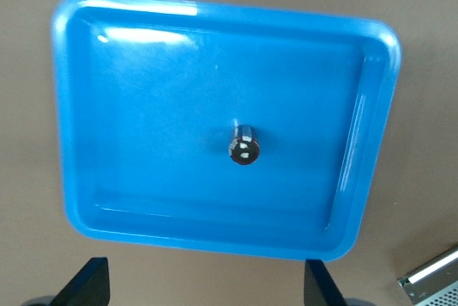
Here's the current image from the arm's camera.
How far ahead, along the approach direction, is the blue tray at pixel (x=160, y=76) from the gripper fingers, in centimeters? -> 19.8 cm.
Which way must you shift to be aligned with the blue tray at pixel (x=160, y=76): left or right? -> Looks like left.
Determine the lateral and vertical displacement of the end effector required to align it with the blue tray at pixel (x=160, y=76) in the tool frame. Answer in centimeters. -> The gripper should go 6.0 cm to the left and 12.4 cm up.
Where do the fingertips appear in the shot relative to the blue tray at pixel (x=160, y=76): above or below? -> In the shot, the fingertips are below the blue tray at pixel (x=160, y=76).
